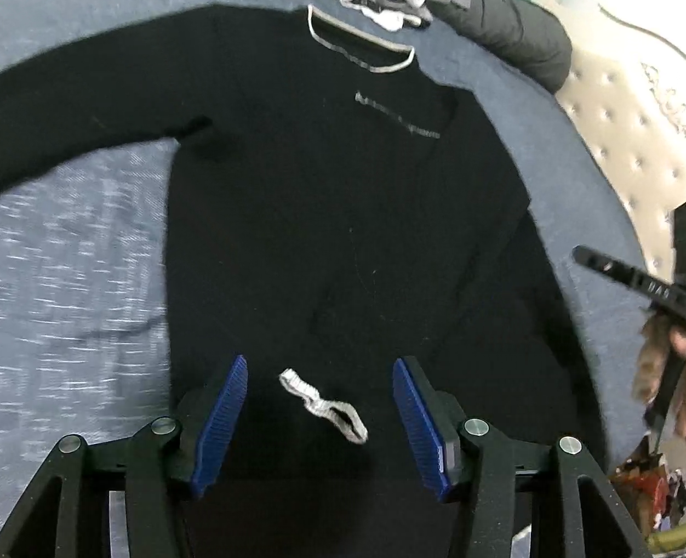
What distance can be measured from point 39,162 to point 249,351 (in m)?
0.181

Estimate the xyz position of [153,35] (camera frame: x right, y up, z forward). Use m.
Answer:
(-0.164, 0.217, 0.208)

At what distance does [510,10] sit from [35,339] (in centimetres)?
120.7

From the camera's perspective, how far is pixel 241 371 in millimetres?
103

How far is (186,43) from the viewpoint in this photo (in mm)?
223

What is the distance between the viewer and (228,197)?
0.192 metres

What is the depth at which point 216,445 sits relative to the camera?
0.240 feet

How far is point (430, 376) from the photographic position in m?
0.221

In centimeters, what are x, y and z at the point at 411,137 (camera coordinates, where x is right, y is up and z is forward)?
(7.3, 14.7, 32.9)

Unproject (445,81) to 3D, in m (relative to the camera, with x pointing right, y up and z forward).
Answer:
(0.184, 0.338, 0.498)

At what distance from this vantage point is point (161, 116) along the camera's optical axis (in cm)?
19.3

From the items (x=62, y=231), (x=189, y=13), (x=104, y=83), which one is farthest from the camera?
(x=189, y=13)

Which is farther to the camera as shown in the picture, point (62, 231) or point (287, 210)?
point (287, 210)

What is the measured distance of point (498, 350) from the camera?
0.884 ft

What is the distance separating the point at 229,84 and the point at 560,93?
1.224m

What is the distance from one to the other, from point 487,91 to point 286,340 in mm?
690

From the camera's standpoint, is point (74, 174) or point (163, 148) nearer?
point (74, 174)

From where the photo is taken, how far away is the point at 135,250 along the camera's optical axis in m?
0.166

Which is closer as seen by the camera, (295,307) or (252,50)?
(295,307)

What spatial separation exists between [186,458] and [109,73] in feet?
0.875

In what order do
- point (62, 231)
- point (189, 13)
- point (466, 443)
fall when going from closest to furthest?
point (466, 443) < point (62, 231) < point (189, 13)

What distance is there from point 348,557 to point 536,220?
0.476 metres

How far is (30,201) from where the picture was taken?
0.135 meters
